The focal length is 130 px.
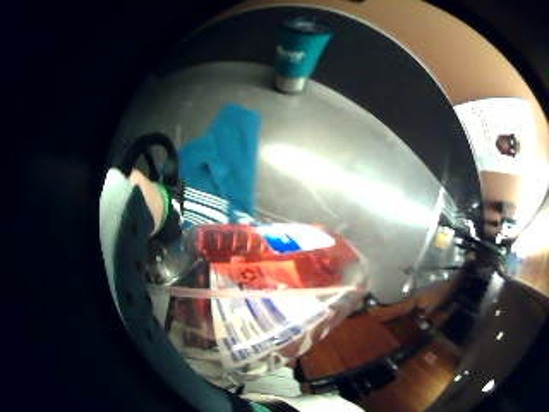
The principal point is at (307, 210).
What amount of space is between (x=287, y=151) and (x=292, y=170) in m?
0.044

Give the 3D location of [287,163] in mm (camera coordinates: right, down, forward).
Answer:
(-43, -102, 272)

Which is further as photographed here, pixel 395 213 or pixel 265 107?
pixel 395 213

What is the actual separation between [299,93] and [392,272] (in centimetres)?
63.2

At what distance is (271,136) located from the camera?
25.2cm

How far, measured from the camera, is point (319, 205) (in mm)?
306

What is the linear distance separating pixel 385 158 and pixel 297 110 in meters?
0.290

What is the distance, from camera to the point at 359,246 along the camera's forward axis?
34.2 centimetres

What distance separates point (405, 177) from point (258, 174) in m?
0.467

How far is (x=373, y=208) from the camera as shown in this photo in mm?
351

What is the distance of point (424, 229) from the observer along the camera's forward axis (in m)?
0.426

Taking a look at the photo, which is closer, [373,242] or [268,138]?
[268,138]

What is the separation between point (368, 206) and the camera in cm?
34.7

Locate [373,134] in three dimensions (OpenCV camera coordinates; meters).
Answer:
(0.200, -0.229, 0.328)

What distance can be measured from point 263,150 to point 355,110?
0.964 feet

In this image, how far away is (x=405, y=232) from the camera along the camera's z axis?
396mm

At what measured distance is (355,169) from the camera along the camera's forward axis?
1.061ft

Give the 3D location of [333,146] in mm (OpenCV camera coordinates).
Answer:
(66, -158, 299)

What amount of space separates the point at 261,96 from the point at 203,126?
149mm

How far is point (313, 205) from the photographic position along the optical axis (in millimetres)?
302
